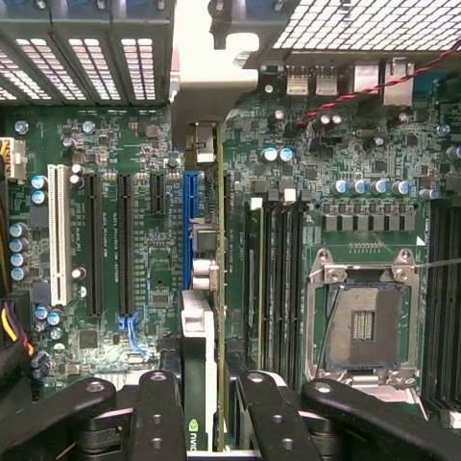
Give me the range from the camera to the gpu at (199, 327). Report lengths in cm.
Around 13.6 centimeters.
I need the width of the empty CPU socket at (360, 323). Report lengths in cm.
Around 7.7 centimeters.
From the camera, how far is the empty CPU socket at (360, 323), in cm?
Around 25.2 centimeters.
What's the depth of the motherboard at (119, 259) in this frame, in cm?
Around 24.3 centimeters.
